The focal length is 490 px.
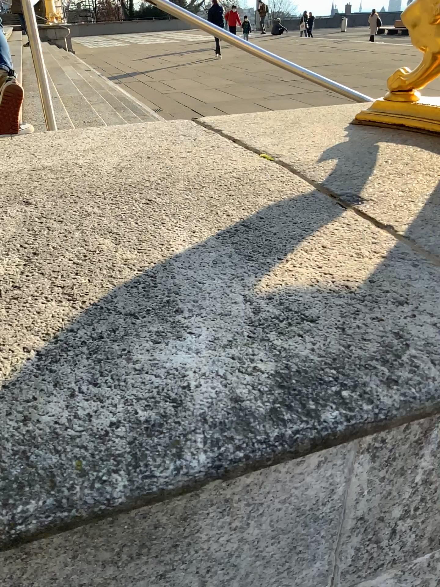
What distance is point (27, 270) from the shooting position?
690 millimetres

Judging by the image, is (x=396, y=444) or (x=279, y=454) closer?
(x=279, y=454)

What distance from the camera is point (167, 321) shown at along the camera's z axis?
1.89 feet

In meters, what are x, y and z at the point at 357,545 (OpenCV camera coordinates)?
(0.23, 0.43, 0.81)

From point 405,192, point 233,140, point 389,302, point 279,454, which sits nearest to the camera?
point 279,454

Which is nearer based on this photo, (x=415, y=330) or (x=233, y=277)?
(x=415, y=330)

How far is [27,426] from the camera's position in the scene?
17.4 inches

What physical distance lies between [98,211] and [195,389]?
1.60ft

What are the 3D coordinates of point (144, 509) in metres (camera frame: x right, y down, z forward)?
(-0.09, 0.26, 0.58)

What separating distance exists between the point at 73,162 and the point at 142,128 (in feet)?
1.40

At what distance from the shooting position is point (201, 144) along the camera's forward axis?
129 centimetres

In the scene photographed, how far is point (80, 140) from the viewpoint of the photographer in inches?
54.8

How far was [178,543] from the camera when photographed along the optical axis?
633 millimetres

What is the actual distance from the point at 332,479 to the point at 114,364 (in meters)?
0.38

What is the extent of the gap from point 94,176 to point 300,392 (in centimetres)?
75

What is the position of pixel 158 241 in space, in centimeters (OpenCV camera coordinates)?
(-9, -7, 75)

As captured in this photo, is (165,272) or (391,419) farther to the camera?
(165,272)

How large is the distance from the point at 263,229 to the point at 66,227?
0.33m

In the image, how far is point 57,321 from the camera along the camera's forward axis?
1.90ft

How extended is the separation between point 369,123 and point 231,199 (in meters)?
0.79

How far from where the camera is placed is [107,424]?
0.44 m

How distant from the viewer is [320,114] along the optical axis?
1660mm

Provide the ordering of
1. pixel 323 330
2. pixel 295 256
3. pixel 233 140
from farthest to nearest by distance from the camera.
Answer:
pixel 233 140 > pixel 295 256 > pixel 323 330
